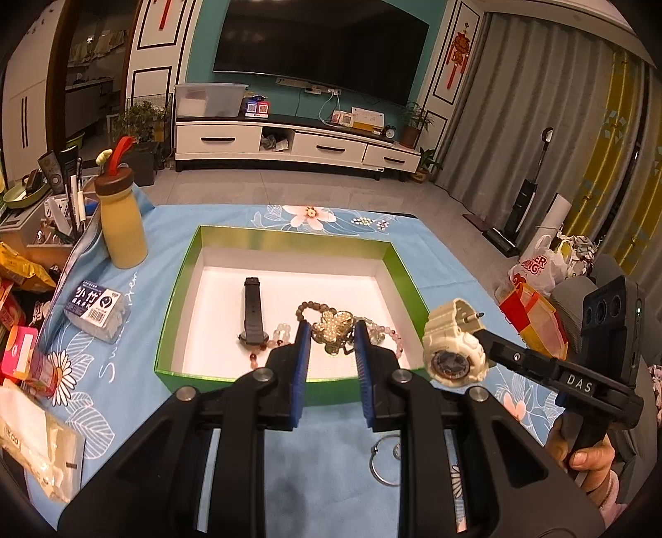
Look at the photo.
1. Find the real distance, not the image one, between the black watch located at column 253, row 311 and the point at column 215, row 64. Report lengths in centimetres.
The straight-line distance between the black watch located at column 253, row 311 and the point at column 215, row 64 is 188.7cm.
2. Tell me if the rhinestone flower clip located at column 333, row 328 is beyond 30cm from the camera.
nope
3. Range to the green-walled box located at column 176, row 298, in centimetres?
Seen from the camera, the green-walled box located at column 176, row 298 lies at a depth of 21.5cm.
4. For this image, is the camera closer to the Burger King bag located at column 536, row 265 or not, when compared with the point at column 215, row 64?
yep
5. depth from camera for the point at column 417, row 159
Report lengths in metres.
The distance from the camera to the point at column 417, row 159 is 2.124m.
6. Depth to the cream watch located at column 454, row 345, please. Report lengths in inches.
The cream watch located at column 454, row 345 lies at roughly 5.2in from the camera.
